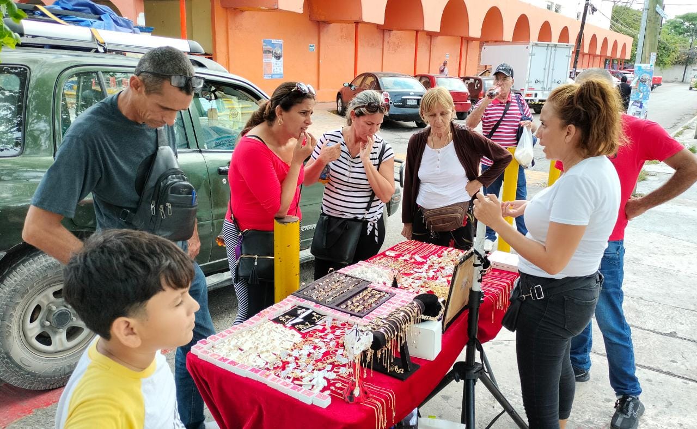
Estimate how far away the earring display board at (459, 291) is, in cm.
239.1
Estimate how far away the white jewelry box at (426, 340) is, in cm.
212.5
